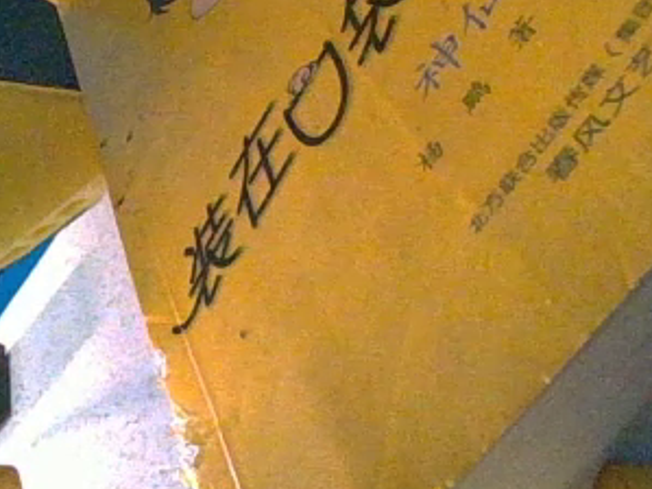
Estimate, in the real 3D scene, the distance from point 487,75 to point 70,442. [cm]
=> approx. 49.0 cm
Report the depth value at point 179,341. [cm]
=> approx. 12.3 cm
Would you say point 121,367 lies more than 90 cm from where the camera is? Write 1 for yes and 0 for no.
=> 0
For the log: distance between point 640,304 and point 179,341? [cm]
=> approx. 7.0 cm
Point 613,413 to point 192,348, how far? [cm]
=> approx. 6.0 cm
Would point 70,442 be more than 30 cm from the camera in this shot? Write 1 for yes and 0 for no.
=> 1
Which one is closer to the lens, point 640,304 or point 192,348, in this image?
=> point 640,304
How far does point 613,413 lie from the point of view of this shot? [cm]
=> approx. 8.2 cm
